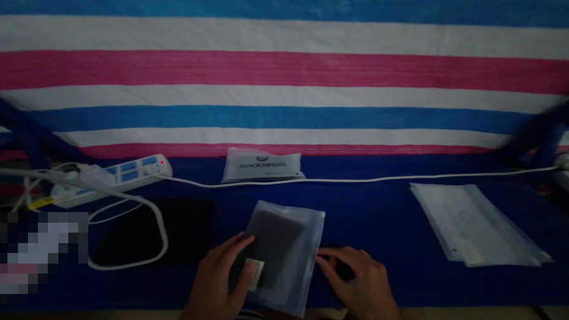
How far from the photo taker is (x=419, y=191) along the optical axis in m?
0.417

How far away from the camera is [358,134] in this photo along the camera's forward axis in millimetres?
514

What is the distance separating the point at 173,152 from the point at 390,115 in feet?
1.873

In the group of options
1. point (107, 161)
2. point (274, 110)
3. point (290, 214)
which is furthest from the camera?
point (107, 161)

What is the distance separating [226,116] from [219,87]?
8.5 cm

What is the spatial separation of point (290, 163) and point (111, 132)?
449 mm

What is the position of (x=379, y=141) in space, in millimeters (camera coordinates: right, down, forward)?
(251, -64, 524)

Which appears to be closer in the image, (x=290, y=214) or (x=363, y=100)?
(x=290, y=214)

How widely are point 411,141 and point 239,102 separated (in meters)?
0.451

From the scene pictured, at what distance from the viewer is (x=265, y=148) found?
0.534 metres

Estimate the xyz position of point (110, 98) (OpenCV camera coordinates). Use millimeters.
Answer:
(-352, -164, 410)

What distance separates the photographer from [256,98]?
0.434 metres

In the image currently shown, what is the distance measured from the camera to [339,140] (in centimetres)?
52.7

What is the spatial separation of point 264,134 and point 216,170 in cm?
18.6

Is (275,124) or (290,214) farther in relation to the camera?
(275,124)

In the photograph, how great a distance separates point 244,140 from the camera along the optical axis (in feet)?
1.714

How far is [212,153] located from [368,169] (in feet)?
1.455

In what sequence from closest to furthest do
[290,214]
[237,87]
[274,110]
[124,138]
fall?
[290,214]
[237,87]
[274,110]
[124,138]

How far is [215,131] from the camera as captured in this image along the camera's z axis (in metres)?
0.500

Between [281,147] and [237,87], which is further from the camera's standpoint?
[281,147]

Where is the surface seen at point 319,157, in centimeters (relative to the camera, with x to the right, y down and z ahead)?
(9.9, -0.7, 56.4)

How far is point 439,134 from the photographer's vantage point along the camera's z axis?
1.635 ft

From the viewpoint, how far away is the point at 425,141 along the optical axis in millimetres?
515
